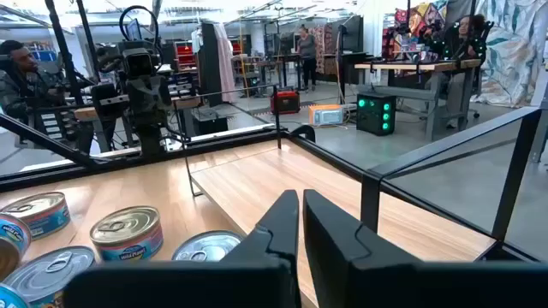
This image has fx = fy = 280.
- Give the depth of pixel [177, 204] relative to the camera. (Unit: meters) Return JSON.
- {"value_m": 0.489}
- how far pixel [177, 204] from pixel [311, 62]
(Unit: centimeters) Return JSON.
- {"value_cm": 444.7}
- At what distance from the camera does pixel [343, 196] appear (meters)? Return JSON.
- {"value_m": 0.379}
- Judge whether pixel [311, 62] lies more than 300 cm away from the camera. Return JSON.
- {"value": true}
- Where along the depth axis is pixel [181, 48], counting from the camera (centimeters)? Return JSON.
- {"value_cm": 394.3}
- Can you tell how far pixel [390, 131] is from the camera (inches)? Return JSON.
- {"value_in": 134.4}
